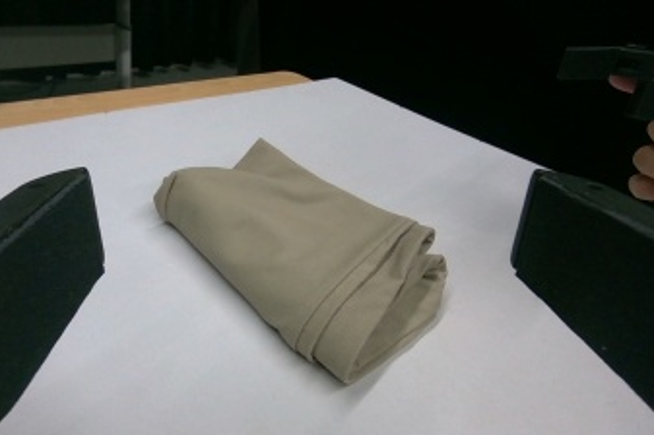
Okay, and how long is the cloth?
Around 0.183 meters, longest side.
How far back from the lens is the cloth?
Depth: 0.253 meters.
